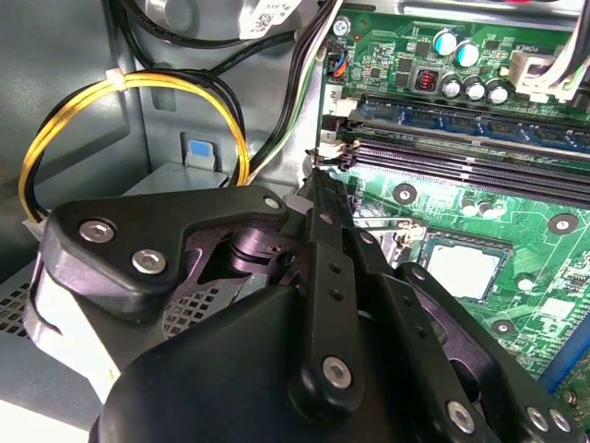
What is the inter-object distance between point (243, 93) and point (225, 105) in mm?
51

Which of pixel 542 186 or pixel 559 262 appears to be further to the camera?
pixel 559 262

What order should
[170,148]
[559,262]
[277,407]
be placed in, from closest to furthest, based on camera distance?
1. [277,407]
2. [559,262]
3. [170,148]

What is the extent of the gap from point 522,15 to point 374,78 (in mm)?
58

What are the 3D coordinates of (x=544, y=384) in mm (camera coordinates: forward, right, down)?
(223, 155, 102)

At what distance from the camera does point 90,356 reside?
6.8 cm

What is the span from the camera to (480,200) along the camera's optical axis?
0.18 m

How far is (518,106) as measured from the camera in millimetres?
153

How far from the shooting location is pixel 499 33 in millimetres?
141

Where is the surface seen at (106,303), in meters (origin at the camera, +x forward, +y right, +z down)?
(0.069, -0.036, 0.016)

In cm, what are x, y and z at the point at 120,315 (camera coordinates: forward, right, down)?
(7.0, -3.3, 1.8)

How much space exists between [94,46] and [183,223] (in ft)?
0.45

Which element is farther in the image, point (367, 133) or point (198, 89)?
point (367, 133)

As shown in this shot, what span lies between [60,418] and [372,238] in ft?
0.36

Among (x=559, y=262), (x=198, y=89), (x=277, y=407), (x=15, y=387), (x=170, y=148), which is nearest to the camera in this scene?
(x=277, y=407)

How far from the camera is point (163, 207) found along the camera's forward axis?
3.51 inches

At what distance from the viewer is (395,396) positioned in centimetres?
7.4

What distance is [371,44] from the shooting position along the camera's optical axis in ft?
0.51

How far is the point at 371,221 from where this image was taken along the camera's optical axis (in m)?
0.20

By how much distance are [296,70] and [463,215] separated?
11.0 centimetres

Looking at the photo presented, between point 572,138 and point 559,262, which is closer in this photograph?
point 572,138

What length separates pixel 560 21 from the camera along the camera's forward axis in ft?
0.44

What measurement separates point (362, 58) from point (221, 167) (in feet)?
0.34
